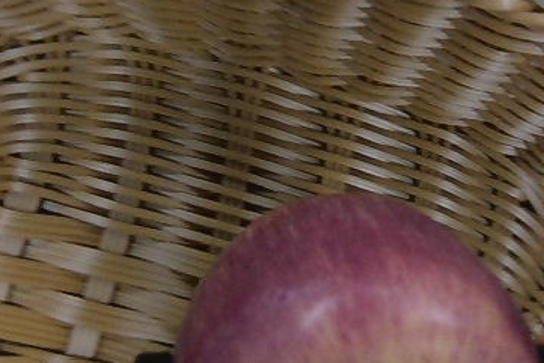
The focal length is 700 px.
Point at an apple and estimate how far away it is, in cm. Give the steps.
Pixel: (356, 351)
Endpoints: (178, 339), (531, 339)
Span in pixels = 531 - 178 = 353 px
Actual span ≈ 7.1 cm
Depth = focal length * actual span / span in pixels = 700 * 7.1 / 353 = 14.1 cm
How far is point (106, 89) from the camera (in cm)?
22.7
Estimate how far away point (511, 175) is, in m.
0.232
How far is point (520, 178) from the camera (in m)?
0.232
